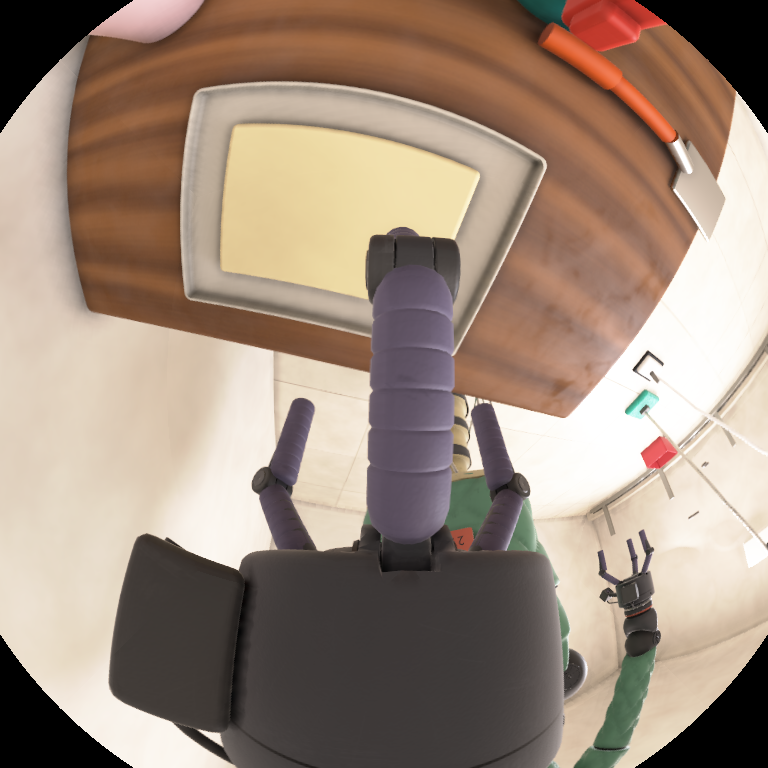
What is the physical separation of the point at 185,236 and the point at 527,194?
22.9 centimetres

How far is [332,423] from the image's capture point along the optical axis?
1584 millimetres

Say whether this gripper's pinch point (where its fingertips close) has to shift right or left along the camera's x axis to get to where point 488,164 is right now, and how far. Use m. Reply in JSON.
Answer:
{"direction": "right", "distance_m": 0.056}

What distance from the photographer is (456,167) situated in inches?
4.56

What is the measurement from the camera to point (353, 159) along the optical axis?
11.5cm

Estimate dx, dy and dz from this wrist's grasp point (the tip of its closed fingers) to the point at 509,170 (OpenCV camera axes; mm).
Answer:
(69, -119, -12)

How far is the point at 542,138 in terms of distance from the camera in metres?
0.101

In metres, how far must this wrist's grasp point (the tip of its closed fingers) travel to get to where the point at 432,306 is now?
0.090

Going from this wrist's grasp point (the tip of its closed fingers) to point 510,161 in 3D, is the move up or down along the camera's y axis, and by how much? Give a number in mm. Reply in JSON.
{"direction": "up", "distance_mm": 124}

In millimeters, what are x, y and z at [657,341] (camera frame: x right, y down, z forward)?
(1627, -253, 1053)

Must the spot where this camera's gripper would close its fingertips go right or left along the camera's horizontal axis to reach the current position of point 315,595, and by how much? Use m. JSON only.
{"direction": "left", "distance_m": 0.016}

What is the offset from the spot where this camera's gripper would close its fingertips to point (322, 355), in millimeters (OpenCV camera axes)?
(-57, -15, 95)

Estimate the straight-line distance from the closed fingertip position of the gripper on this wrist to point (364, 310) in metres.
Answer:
0.079

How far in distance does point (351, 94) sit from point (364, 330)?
16.1 cm

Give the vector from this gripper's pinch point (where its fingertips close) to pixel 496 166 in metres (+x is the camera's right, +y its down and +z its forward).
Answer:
(0.061, -0.120, -0.013)

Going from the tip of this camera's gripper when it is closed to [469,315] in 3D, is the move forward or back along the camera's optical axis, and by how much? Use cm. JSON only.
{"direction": "forward", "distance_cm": 5.6}

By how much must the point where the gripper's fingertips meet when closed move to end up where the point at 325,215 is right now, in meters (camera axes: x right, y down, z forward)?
(-0.040, -0.090, 0.007)

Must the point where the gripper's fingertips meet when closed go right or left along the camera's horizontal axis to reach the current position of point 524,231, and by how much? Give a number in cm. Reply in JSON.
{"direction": "right", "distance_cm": 8.7}

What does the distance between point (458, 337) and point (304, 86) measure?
19.8cm

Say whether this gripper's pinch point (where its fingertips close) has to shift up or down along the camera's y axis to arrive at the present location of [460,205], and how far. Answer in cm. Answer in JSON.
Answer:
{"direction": "up", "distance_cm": 9.4}
